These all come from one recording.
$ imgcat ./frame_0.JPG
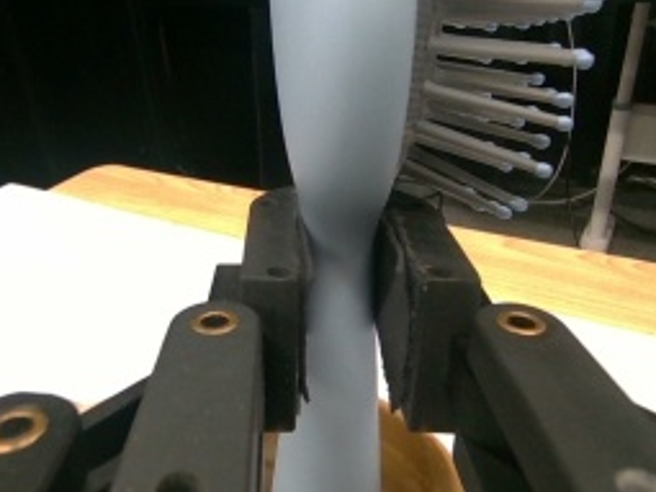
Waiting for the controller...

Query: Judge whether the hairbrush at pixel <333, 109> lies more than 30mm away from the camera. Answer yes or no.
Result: yes
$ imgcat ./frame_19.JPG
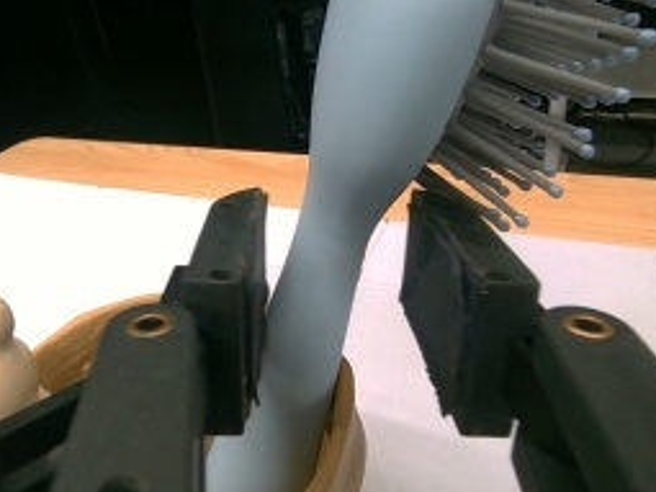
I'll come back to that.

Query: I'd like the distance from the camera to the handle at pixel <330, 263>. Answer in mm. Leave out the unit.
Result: 85
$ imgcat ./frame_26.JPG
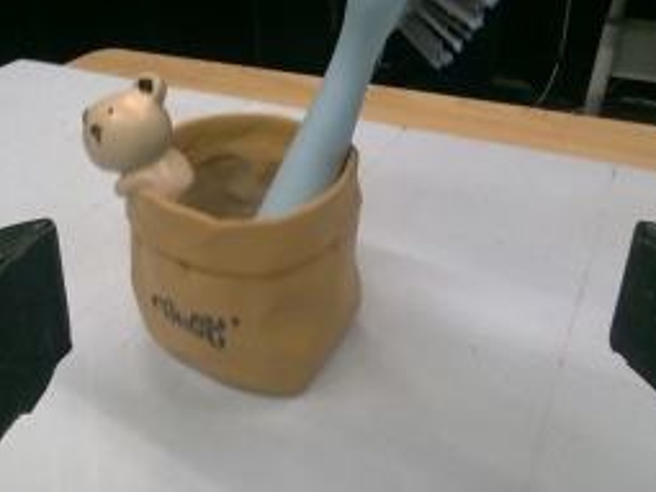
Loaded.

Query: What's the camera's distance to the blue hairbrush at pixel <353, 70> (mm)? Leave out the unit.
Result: 163
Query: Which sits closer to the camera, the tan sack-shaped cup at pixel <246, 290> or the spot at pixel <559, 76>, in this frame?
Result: tan sack-shaped cup at pixel <246, 290>
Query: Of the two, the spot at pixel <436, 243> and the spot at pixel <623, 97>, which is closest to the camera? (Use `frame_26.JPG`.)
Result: spot at pixel <436, 243>
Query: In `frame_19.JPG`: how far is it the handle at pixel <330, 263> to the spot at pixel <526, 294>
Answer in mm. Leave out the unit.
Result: 28
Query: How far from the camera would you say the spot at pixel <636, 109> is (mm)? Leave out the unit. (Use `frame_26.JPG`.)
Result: 1854
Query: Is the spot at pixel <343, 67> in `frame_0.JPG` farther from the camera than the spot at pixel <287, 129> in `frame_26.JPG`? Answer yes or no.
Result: no
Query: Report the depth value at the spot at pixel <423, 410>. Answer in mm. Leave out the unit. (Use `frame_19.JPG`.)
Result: 193
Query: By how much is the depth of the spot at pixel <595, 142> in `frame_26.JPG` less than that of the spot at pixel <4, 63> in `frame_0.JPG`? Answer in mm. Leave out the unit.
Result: 697
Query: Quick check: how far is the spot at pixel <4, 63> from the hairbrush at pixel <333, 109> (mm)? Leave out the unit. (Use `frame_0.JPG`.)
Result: 1234
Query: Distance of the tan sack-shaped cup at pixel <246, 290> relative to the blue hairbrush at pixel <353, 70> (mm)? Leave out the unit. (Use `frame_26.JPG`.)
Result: 72
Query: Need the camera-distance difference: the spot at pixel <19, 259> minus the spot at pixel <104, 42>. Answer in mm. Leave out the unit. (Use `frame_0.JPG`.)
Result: -883
